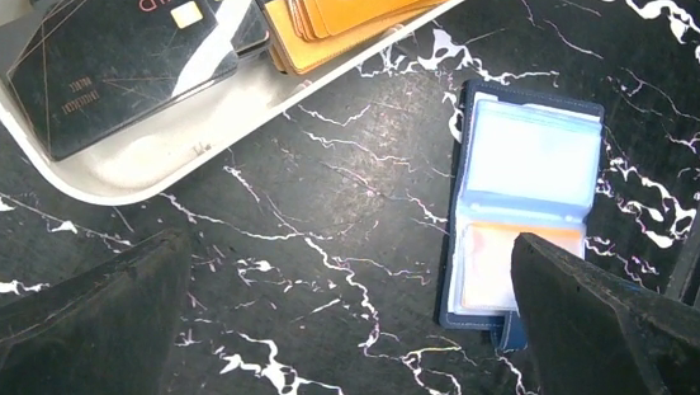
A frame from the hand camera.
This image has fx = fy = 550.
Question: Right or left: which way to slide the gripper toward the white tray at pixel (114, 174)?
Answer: Left

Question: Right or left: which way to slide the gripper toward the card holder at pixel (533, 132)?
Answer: Right

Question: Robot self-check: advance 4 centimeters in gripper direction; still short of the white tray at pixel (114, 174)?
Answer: Yes

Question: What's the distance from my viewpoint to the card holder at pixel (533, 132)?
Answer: ~35.3 centimeters

